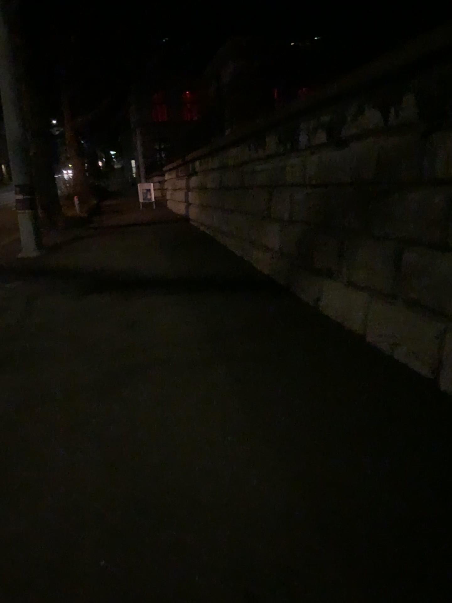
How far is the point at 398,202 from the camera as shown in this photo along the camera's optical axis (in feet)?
13.1

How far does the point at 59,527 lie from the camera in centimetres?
231

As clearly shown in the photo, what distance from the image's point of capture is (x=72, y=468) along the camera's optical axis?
9.12 ft

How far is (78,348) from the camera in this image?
15.8 feet

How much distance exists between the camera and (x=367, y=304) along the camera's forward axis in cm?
450

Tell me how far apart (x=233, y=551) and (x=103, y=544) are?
0.57 m

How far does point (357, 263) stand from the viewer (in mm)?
4695

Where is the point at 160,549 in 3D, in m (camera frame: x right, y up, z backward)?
(-0.27, -1.07, -2.12)

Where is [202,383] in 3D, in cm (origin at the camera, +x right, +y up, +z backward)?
(-17, -68, -382)

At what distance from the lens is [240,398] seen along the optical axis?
3520 millimetres

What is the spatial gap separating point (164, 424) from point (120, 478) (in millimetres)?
615

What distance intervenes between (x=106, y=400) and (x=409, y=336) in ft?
7.65

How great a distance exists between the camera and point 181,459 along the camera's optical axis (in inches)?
110

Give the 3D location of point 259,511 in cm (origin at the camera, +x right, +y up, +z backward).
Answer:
(16, -99, -230)

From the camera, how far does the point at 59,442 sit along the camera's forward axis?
10.1ft
